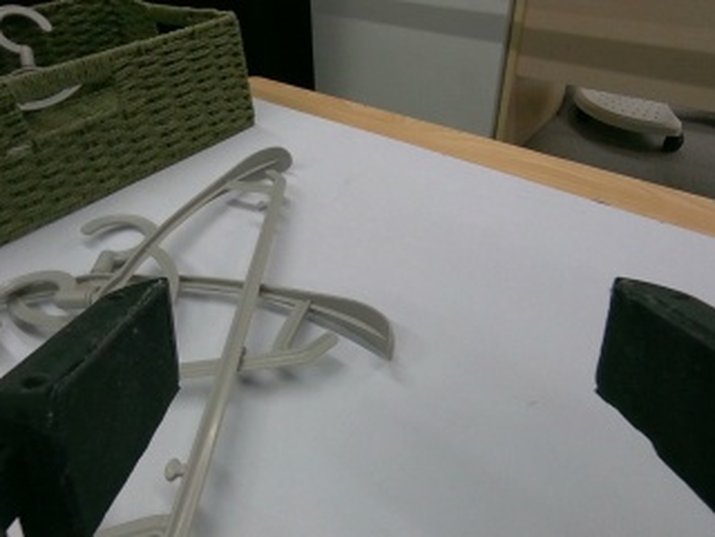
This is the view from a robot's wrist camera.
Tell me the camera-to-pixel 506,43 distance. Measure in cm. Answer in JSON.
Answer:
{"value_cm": 139.1}
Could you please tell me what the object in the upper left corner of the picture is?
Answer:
It is a green woven basket.
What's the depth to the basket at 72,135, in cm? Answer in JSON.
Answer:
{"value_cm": 41.2}
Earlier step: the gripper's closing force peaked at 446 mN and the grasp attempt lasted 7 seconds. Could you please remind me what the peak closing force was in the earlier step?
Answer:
The peak closing force was 446 mN.
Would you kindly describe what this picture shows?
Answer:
The picture shows grey plastic clothes hangers lying on a white tabletop beside a green woven basket, with two dark gripper fingers at the left and right edges.
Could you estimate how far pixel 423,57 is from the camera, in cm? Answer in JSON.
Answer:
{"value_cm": 154.1}
